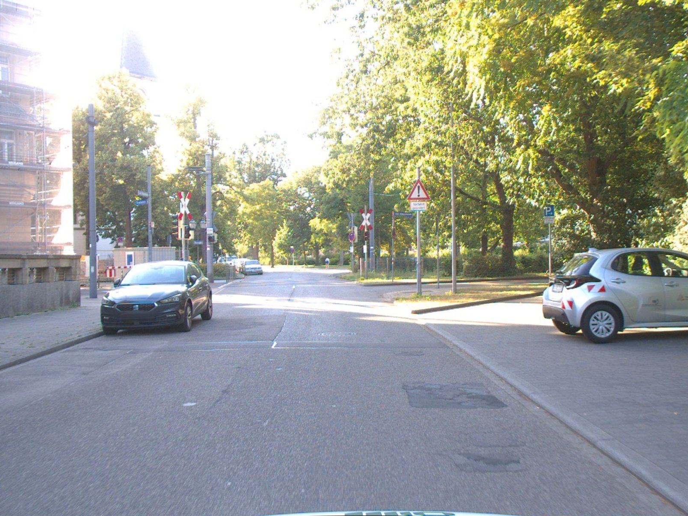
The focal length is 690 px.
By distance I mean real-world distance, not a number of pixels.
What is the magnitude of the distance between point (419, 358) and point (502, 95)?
940 cm

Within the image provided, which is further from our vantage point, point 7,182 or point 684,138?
point 7,182

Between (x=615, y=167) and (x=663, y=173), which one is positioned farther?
(x=615, y=167)

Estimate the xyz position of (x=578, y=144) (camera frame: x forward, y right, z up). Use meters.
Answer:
(23.43, 8.01, 3.70)

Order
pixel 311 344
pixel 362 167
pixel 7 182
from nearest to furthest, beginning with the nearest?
pixel 311 344, pixel 362 167, pixel 7 182

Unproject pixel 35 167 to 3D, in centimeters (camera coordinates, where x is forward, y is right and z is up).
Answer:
(3803, -1669, 470)

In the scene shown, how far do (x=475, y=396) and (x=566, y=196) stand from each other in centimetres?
1978

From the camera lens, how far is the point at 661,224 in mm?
19157

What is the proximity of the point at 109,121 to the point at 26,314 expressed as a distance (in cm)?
4299

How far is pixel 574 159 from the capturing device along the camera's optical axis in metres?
24.0

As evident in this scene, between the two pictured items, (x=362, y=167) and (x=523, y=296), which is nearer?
(x=523, y=296)

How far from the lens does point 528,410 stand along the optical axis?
23.0 ft

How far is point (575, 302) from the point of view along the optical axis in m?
11.4

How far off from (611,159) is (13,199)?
30.7 metres

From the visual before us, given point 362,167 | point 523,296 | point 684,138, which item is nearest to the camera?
point 684,138

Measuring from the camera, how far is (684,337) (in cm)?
1139

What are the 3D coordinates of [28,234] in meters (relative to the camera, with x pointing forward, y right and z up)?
(37.56, -16.84, 1.17)

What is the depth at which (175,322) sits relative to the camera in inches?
564

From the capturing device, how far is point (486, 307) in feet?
64.2

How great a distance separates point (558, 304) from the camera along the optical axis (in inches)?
463

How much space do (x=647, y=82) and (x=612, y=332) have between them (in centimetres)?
402

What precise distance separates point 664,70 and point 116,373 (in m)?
8.62

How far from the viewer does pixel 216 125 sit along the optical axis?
206 feet
